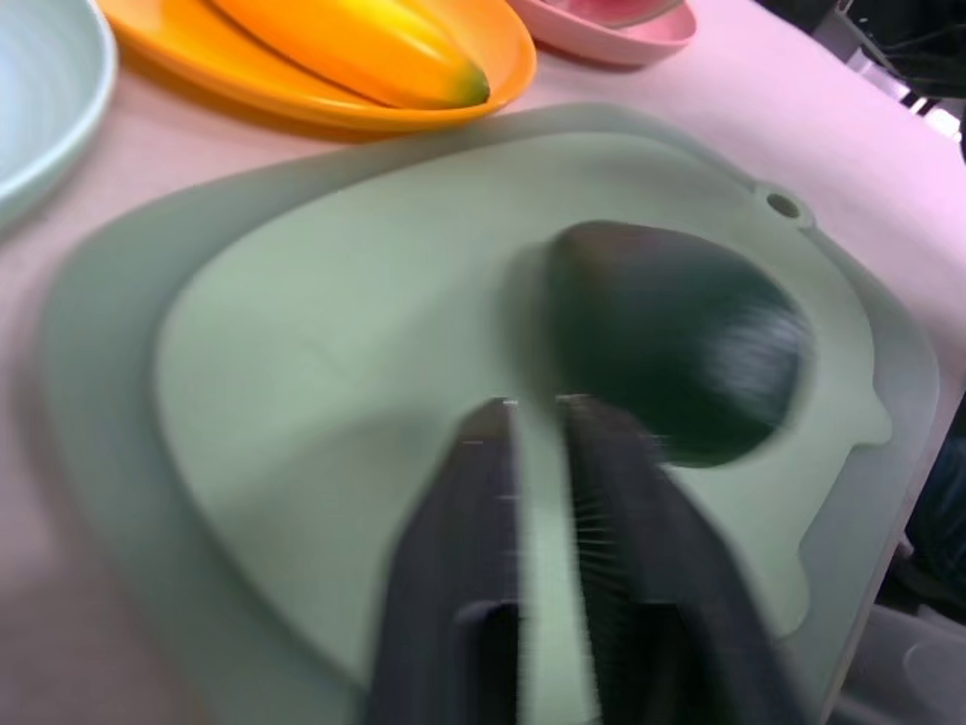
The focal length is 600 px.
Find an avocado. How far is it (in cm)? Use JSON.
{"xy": [679, 355], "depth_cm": 14.4}
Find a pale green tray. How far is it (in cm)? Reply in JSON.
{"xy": [304, 346], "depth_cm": 15.0}
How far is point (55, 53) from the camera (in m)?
0.18
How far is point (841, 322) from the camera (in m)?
0.26
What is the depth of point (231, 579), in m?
0.11
